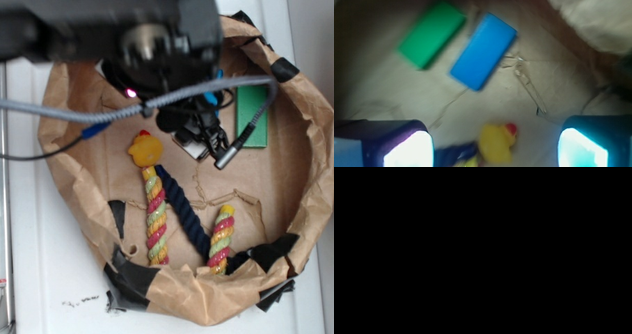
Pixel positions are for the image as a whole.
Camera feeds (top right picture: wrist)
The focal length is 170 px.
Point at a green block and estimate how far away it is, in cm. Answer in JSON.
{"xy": [431, 32], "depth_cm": 14.4}
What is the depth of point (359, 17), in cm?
13.1
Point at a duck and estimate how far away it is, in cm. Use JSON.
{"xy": [496, 142], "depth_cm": 13.5}
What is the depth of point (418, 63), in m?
0.143
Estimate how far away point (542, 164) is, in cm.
14.3
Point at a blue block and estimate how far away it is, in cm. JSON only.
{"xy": [483, 51], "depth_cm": 13.8}
